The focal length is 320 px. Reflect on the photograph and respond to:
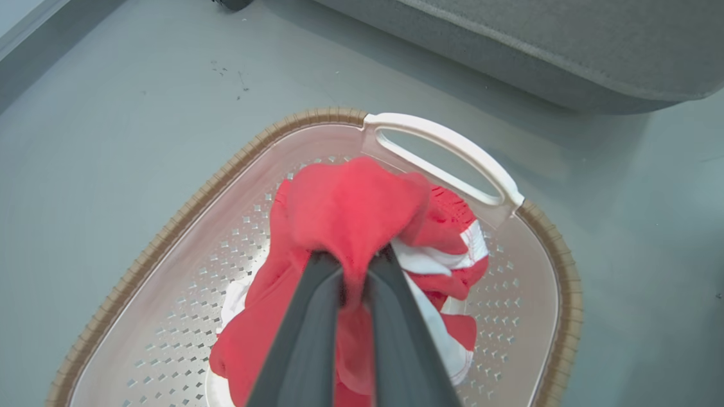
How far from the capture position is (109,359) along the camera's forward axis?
7.08 inches

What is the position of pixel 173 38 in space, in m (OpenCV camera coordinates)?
(-0.294, -0.258, 0.465)

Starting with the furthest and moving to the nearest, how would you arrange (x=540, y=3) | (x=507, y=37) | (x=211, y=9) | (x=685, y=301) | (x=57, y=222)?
1. (x=211, y=9)
2. (x=57, y=222)
3. (x=685, y=301)
4. (x=507, y=37)
5. (x=540, y=3)

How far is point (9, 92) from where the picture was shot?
0.416 m

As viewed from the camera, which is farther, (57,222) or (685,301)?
(57,222)

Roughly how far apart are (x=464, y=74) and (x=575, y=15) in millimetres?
183

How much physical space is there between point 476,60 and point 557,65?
84 mm

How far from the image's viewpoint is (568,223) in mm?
352

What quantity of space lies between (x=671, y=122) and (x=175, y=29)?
70.6 cm

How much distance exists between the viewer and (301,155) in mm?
236

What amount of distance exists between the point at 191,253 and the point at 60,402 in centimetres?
10.5

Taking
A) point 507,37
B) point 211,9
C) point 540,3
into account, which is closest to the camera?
point 540,3

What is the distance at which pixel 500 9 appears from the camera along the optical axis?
0.270 metres

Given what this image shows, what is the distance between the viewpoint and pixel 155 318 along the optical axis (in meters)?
0.200

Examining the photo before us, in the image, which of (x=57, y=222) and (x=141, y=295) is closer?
(x=141, y=295)

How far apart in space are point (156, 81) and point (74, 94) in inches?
5.36

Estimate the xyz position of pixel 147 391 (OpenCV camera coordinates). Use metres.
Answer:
(-0.149, 0.132, 0.207)

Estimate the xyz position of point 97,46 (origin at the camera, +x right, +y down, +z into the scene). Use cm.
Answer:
(-43.0, -25.6, 46.8)

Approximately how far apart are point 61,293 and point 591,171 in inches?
25.02

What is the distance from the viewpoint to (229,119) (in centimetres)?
41.1

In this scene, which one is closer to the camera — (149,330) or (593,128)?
(149,330)

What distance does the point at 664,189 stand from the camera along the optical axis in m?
0.362

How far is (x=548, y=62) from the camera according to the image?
11.33 inches
